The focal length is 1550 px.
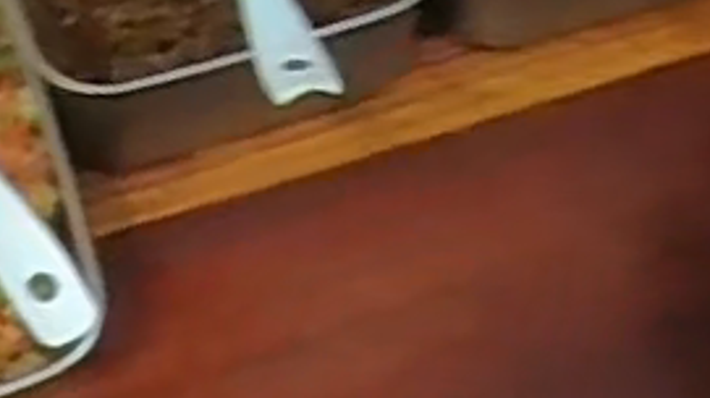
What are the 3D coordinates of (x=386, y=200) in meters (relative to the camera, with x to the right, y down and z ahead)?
(0.011, 0.000, 0.564)

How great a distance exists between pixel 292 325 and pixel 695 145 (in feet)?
0.538

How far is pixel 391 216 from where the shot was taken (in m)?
0.560

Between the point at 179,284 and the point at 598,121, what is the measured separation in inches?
6.60

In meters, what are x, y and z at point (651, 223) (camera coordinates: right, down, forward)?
(0.104, 0.009, 0.559)

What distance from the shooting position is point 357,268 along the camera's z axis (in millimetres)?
547

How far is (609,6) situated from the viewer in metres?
0.589

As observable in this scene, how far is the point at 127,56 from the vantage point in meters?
0.546

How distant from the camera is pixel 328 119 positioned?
564 mm

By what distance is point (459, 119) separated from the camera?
561 millimetres

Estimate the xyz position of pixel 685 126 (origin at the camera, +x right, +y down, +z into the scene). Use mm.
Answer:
(121, -27, 580)

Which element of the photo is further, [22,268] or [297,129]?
[297,129]

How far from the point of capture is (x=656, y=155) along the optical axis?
57.5cm

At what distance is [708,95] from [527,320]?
11.9cm

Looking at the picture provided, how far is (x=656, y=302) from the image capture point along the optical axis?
1.774 ft

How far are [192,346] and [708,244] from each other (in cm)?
18.2

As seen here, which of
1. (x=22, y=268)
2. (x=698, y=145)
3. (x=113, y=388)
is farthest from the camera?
(x=698, y=145)

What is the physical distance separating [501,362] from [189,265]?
112mm

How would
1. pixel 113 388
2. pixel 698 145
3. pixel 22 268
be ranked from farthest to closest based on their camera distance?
1. pixel 698 145
2. pixel 113 388
3. pixel 22 268

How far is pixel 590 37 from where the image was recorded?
1.871 feet

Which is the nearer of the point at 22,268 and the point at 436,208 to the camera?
the point at 22,268

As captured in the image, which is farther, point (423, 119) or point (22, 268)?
point (423, 119)

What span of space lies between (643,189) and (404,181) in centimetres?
8.5
